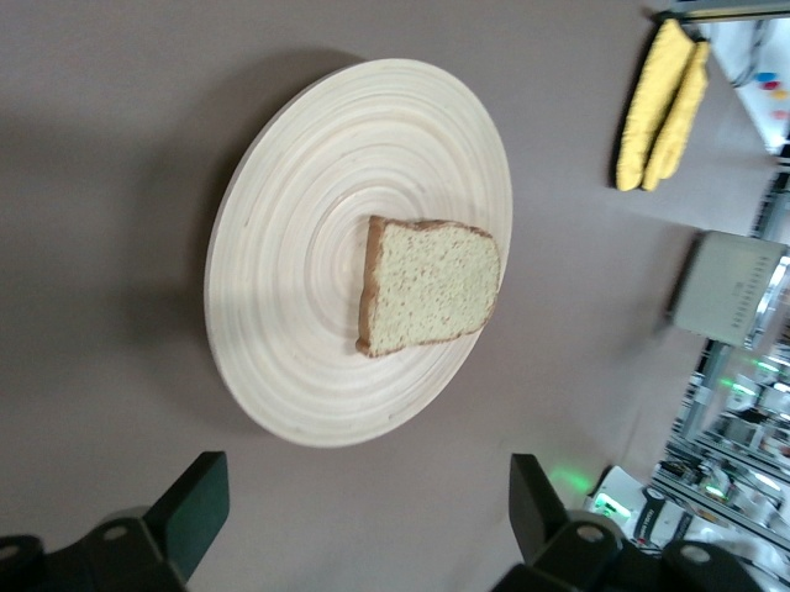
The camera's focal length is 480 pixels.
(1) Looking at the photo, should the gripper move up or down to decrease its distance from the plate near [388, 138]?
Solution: up
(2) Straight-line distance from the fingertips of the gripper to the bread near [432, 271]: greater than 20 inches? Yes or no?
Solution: no
